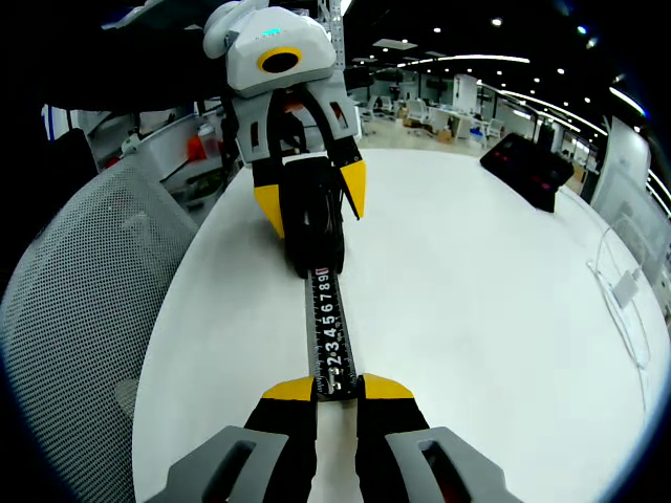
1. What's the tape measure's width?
Just about 2.4 cm.
